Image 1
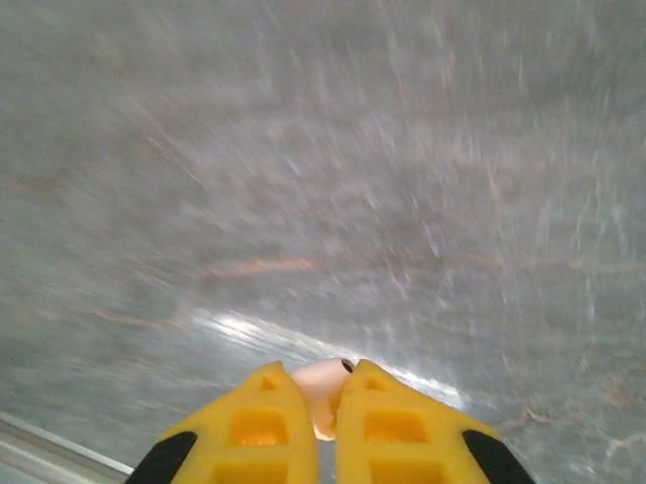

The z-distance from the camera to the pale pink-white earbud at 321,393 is 7.8 cm.
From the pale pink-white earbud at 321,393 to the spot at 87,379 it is 29.4 cm.
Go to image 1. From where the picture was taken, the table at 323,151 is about 23.9 cm away.
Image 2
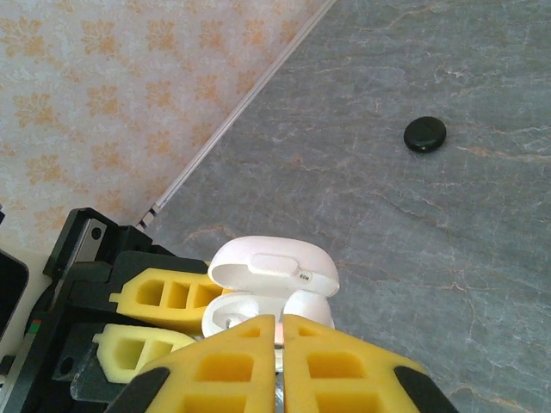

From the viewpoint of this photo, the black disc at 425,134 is 41.3 cm away.
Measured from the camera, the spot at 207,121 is 68.6 cm away.
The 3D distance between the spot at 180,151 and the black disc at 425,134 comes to 46.3 cm.
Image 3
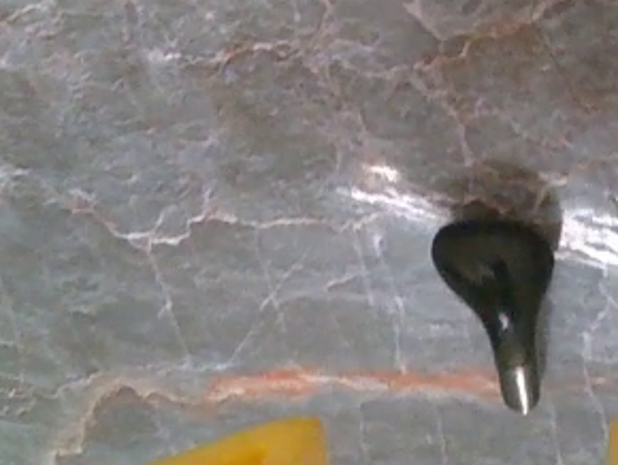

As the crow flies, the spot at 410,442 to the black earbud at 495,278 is 4.2 cm.
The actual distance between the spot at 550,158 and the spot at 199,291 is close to 6.2 cm.
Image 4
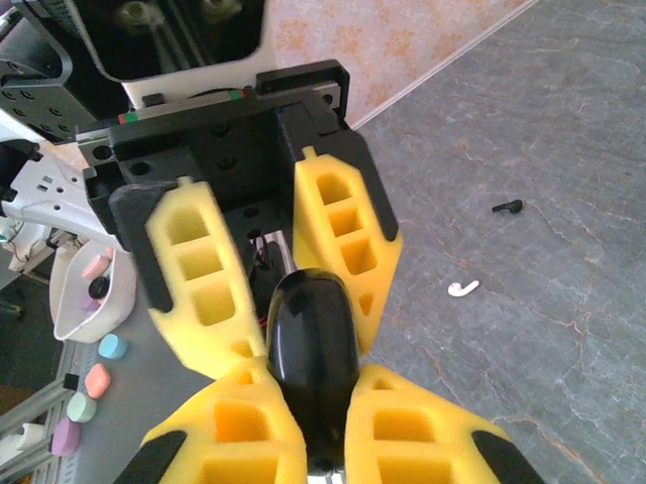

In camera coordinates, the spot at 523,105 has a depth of 51.1 cm.
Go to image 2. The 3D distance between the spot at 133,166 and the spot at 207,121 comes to 16.9 cm.
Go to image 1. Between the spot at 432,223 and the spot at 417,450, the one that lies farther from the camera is the spot at 432,223.
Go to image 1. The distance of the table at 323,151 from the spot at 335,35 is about 6.7 cm.
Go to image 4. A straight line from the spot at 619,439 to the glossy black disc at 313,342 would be 34.4 cm long.
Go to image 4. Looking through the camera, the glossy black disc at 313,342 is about 8.2 cm away.
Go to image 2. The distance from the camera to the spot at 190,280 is 13.9 cm.
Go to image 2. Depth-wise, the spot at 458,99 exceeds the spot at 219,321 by 31.6 cm.
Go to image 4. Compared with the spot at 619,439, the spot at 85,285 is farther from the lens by 55.0 cm.
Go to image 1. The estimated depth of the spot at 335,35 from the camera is 23.0 cm.
